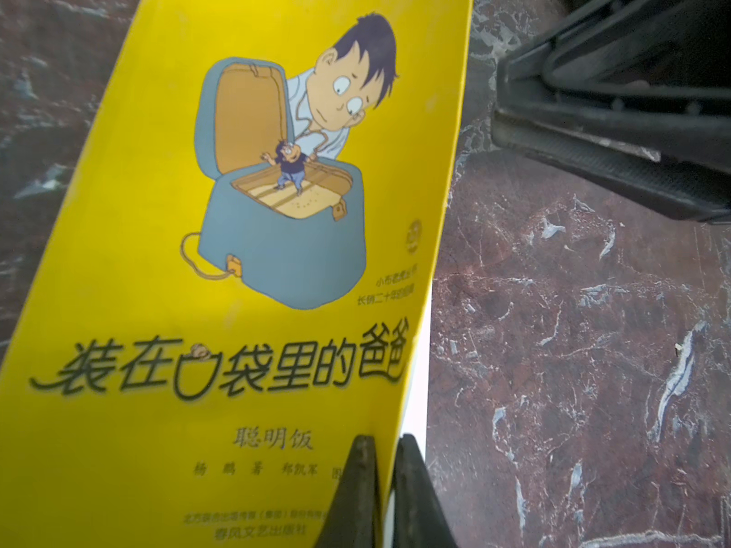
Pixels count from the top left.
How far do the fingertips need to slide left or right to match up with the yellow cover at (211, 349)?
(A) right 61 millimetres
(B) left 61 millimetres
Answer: (B) left 61 millimetres
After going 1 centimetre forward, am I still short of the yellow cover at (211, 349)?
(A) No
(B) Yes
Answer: (B) Yes
